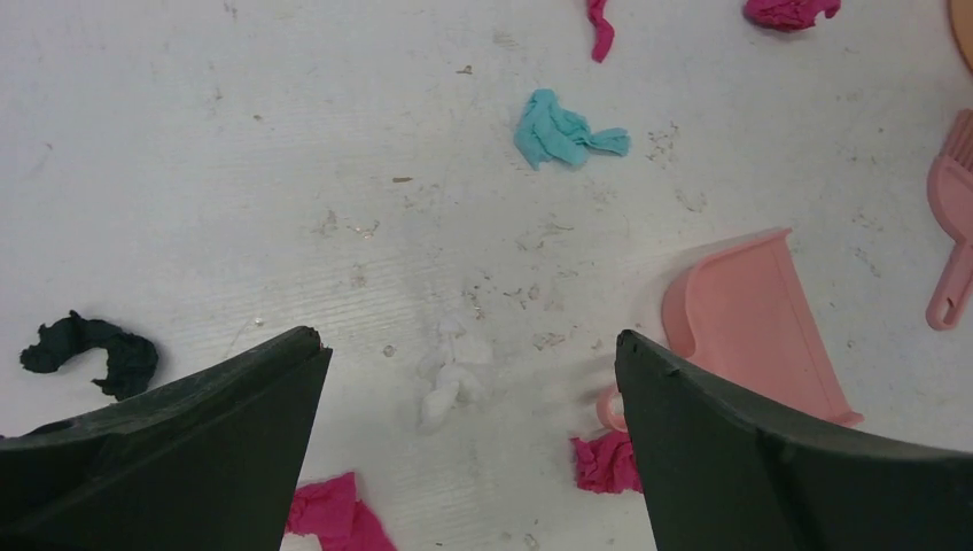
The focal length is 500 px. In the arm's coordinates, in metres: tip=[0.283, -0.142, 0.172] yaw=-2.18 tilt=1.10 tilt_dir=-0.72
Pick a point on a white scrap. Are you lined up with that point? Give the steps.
White scrap: pixel (452, 373)
Spot straight below the gripper: (422, 360)
Gap right in the picture: about 0.017 m
Gap up in the picture: about -0.008 m
Picture right, in the arm's axes = (cos(yaw), sin(yaw)) = (cos(-2.18), sin(-2.18)) = (-0.572, -0.820)
Picture up, in the arm's axes = (-sin(yaw), cos(yaw)) = (0.820, -0.572)
Move = gap right * picture right + gap up * picture up = 0.017 * (-0.572, -0.820) + (-0.008) * (0.820, -0.572) = (-0.016, -0.009) m
Target = tip + move = (0.283, -0.142) + (-0.016, -0.009) = (0.267, -0.151) m
Distance to move = sqrt((-0.016)^2 + (-0.009)^2) = 0.018 m
Lined up (within 0.02 m)? 0.018 < 0.02, so yes
